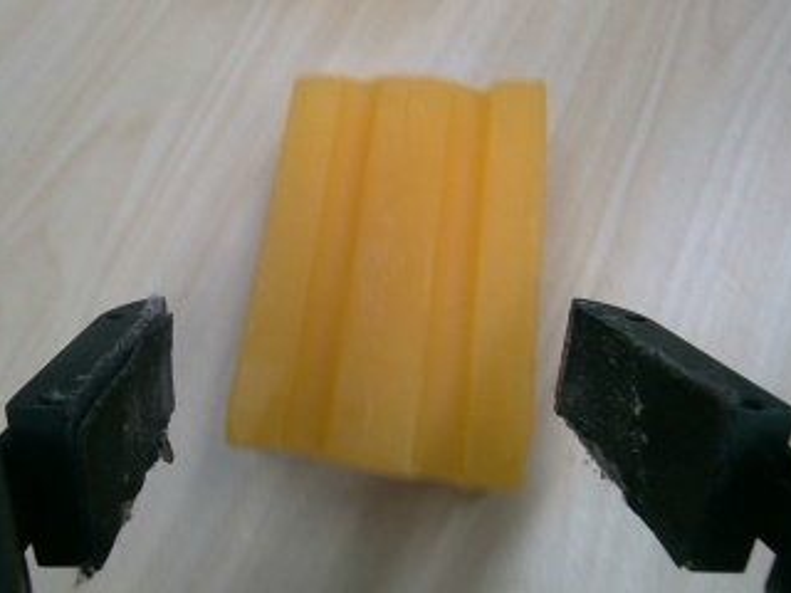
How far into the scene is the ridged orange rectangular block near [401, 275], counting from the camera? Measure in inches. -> From the viewpoint of this photo, the ridged orange rectangular block near [401, 275] is 5.2 in away.
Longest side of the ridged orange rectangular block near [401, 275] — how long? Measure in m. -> The physical length of the ridged orange rectangular block near [401, 275] comes to roughly 0.102 m.
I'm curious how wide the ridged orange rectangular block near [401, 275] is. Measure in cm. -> The real-world width of the ridged orange rectangular block near [401, 275] is close to 6.9 cm.
